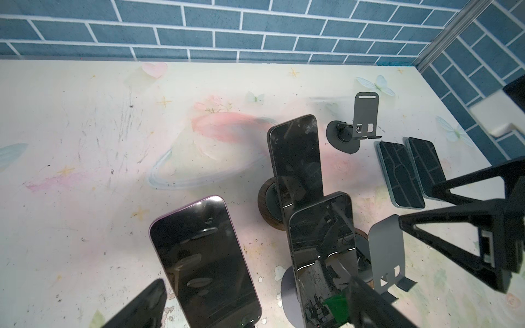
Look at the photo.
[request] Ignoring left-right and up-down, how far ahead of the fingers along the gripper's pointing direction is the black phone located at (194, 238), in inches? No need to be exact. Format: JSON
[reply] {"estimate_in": 3}
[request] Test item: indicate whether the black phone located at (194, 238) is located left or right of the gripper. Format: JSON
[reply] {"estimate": "left"}
